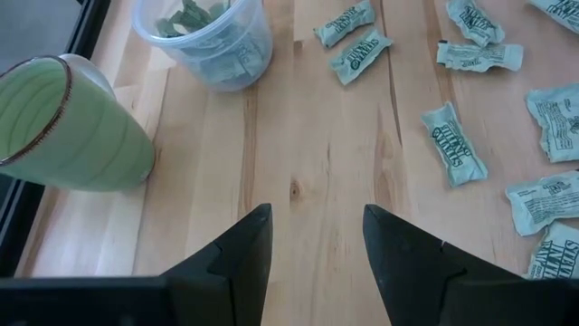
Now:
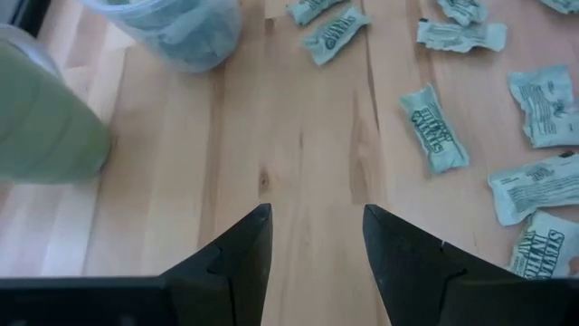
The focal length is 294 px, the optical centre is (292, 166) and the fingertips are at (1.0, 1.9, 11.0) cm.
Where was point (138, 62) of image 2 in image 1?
[179, 81]
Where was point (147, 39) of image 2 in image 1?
[190, 63]
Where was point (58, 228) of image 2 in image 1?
[110, 232]
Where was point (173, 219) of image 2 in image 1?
[212, 225]
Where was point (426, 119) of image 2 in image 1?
[446, 135]
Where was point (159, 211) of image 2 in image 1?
[200, 217]
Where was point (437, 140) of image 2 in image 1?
[456, 155]
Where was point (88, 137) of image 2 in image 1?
[135, 149]
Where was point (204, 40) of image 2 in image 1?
[239, 62]
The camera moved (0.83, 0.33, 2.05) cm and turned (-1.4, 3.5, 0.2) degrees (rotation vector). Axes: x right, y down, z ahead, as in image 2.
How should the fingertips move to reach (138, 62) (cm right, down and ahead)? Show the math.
Same point in image 1: (179, 81)
Lens distortion: small
Without the rotation = (179, 81) rotated by (1.4, -3.5, -0.2) degrees = (157, 71)
Disparity in x = 157 - 138 = 19 px
Pixels from centre = 157 - 292 = -135 px
Depth = (focal length * move right - pixels from centre * move ahead) / disparity = (294 * 0.83 - (-135) * 2.05) / 19 = (244.02 - (-276.75)) / 19 = 520.77 / 19 = 27.4 cm
Right of the camera: about -14.5 cm
Down from the camera: about -9.8 cm
Offset = (right, down, depth) - fingertips = (-14.5, -9.8, 27.4) - (1.0, 1.9, 11.0) = (-15.5, -11.7, 16.4) cm
If I closed now, would that point be between the fingertips? no
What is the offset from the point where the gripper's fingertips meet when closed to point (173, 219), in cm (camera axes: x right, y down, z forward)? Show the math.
Same point in image 1: (212, 225)
Lens distortion: small
Without the rotation = (212, 225) rotated by (1.4, -3.5, -0.2) degrees = (193, 219)
Disparity in x = 193 - 173 = 20 px
Pixels from centre = 193 - 292 = -99 px
Depth = (focal length * move right - pixels from centre * move ahead) / disparity = (294 * 0.83 - (-99) * 2.05) / 20 = (244.02 - (-202.95)) / 20 = 446.97 / 20 = 22.3 cm
Right of the camera = (x - centre x) * depth / focal length = (173 - 292) * 22.3 / 294 = -9.0 cm
Down from the camera = (y - centre y) * depth / focal length = (219 - 166) * 22.3 / 294 = 4.0 cm
Offset = (right, down, depth) - fingertips = (-9.0, 4.0, 22.3) - (1.0, 1.9, 11.0) = (-10.0, 2.1, 11.3) cm
If I closed now, would that point be between the fingertips? no
